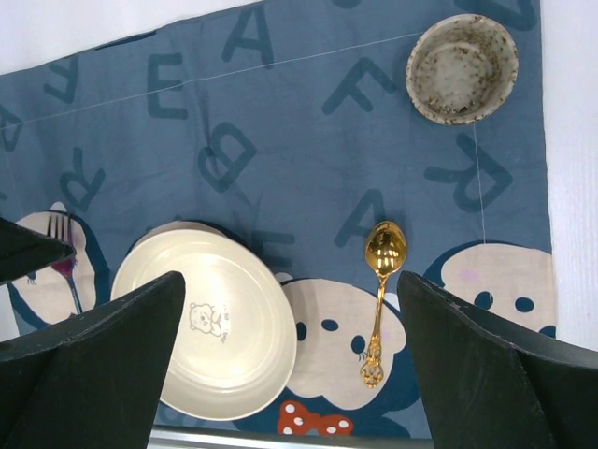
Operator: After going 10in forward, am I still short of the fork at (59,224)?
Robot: no
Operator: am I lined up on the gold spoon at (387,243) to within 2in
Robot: no
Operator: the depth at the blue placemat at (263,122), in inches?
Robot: 12.9in
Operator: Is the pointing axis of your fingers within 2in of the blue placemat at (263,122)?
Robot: no
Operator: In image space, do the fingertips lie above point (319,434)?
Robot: yes
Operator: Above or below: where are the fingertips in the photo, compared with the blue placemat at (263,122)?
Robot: below
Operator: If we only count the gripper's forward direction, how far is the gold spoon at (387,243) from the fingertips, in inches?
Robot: 4.0in
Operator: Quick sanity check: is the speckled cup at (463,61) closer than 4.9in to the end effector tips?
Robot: no
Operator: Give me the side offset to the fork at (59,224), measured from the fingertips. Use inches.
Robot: left 10.3in
